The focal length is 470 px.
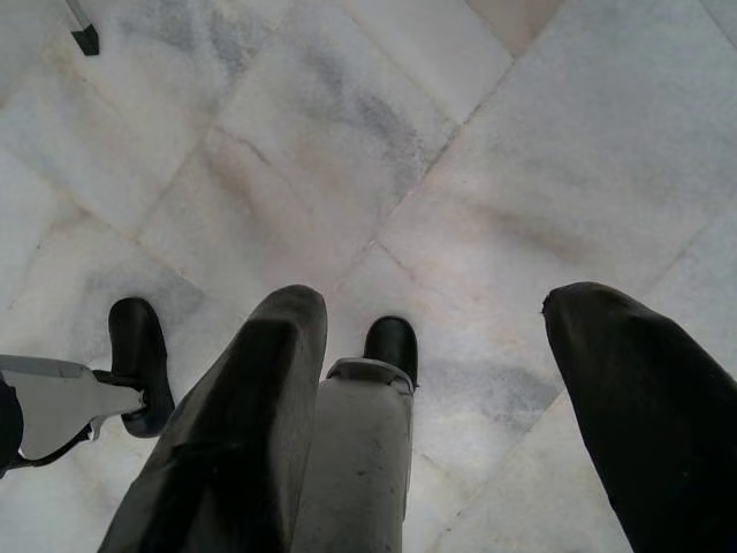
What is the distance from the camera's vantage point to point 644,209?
62.1 cm

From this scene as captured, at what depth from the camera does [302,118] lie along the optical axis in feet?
2.122

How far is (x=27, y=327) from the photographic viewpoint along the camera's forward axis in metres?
0.690

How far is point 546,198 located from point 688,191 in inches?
7.37

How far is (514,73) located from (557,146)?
116 millimetres

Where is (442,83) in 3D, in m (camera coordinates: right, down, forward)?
(0.103, -0.257, 0.631)

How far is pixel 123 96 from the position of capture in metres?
0.664

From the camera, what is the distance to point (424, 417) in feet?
2.128

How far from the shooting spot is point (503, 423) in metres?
0.638

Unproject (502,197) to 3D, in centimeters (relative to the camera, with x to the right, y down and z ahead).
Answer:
(18.5, -10.1, 63.1)

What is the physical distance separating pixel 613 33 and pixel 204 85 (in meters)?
0.563

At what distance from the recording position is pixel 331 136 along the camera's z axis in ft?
2.115

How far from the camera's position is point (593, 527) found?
631 mm

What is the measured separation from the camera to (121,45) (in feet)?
2.168

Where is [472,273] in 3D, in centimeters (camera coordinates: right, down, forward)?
(14.5, 0.2, 63.7)

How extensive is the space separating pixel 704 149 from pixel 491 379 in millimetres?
418

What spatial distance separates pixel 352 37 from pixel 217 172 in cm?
26.6

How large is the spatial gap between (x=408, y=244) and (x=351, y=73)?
249 millimetres
